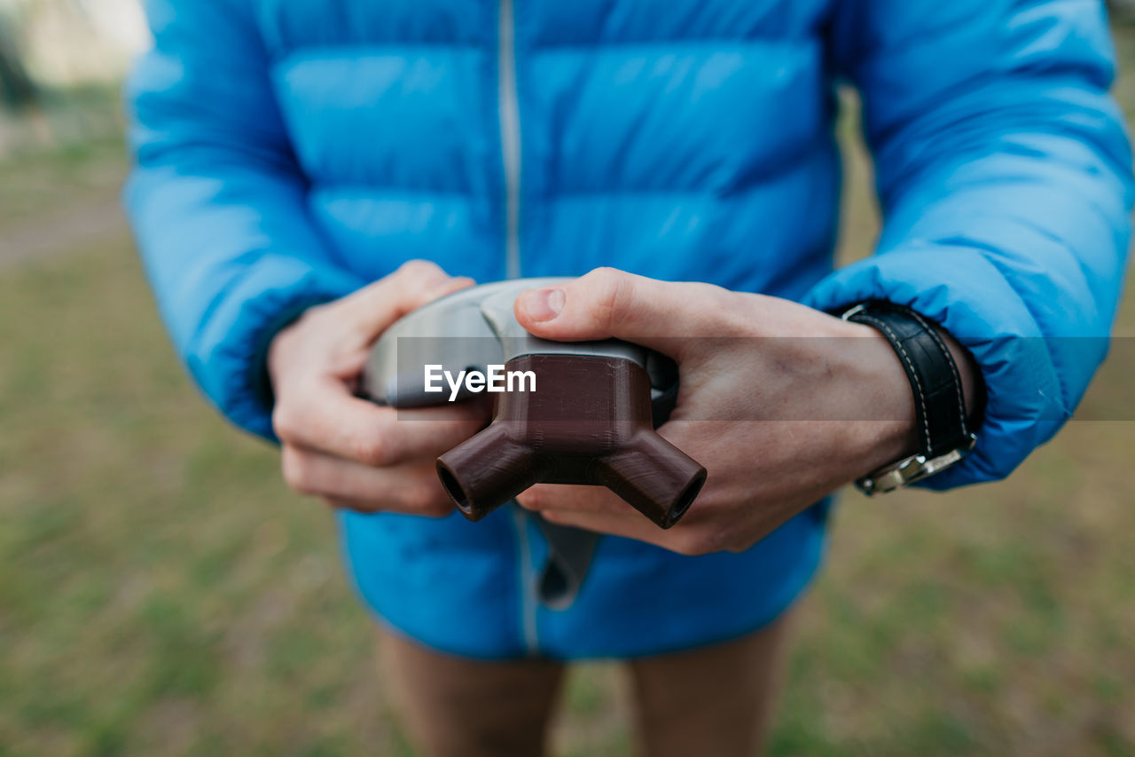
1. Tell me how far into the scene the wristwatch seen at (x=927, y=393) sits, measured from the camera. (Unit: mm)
305
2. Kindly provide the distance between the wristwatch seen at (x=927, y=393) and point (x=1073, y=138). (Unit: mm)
147
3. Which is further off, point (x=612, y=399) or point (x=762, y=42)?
point (x=762, y=42)
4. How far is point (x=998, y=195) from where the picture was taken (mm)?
337
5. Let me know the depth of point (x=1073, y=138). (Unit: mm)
355
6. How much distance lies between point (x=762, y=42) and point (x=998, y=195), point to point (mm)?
125
